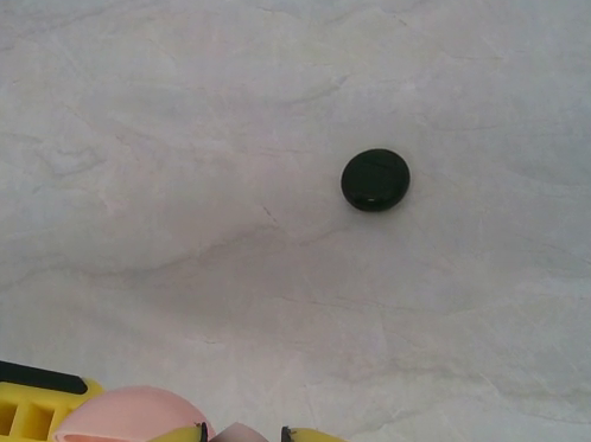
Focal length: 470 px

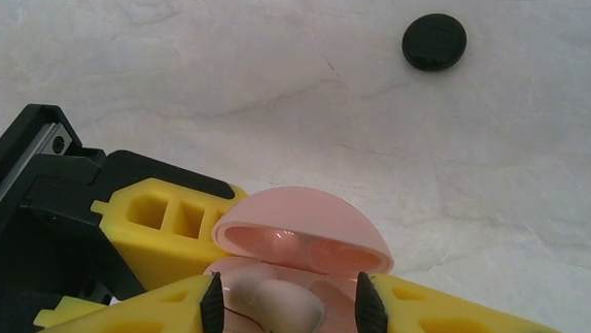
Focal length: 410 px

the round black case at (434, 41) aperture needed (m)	0.048
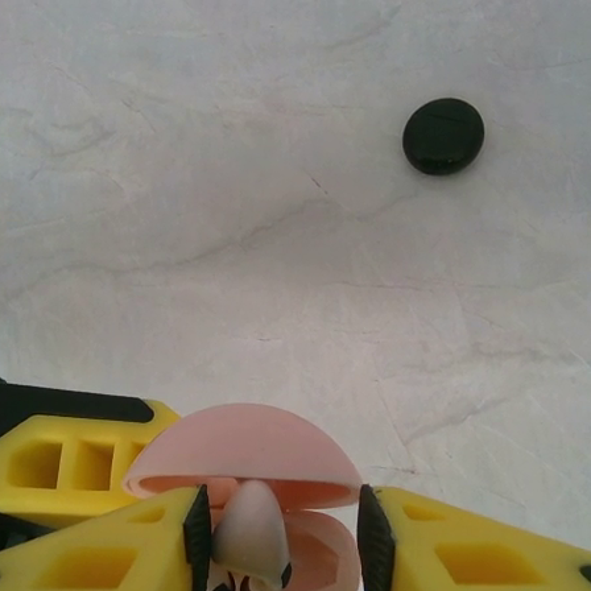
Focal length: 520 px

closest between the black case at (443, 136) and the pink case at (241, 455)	pink case
